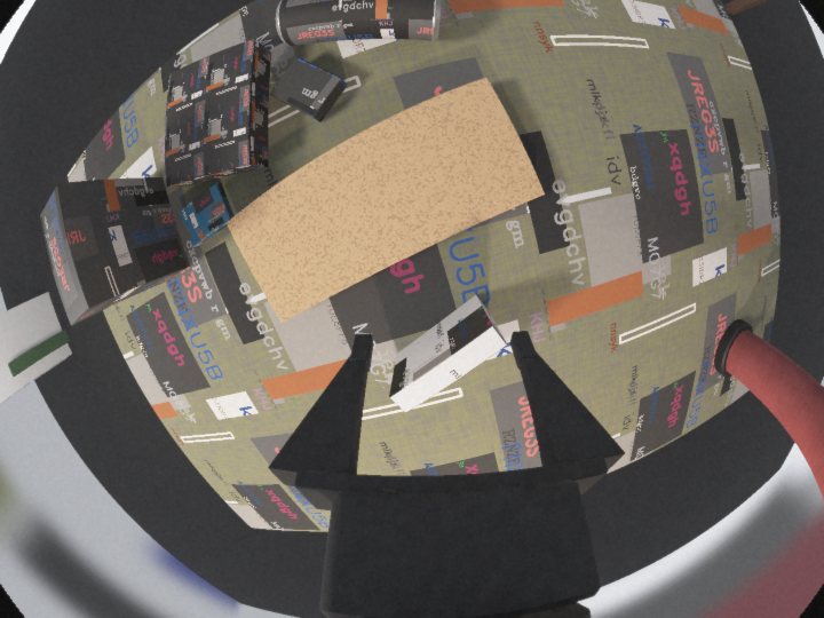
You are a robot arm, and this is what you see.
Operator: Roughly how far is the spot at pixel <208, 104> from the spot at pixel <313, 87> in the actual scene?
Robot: roughly 9.8 centimeters
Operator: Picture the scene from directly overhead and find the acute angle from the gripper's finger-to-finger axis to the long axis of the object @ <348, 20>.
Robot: roughly 5°
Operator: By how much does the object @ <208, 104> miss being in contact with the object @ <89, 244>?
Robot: roughly 3.4 centimeters
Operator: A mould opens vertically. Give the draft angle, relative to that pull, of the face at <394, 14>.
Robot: roughly 49°
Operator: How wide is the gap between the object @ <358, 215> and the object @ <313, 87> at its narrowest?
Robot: roughly 3.5 centimeters
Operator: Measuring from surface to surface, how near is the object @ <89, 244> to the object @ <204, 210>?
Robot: roughly 1.9 centimeters
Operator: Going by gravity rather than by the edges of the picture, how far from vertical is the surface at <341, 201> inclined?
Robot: roughly 90°
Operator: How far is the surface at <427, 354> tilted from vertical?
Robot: roughly 0°
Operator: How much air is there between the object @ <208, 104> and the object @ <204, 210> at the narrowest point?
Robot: roughly 0.5 centimeters
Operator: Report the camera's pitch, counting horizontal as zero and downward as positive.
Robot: roughly 70°
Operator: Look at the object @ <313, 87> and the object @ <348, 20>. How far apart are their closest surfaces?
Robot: roughly 1.3 centimeters
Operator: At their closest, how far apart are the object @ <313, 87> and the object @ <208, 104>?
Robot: roughly 1.1 centimeters
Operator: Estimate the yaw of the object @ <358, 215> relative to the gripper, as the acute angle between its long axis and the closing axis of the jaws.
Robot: roughly 26°
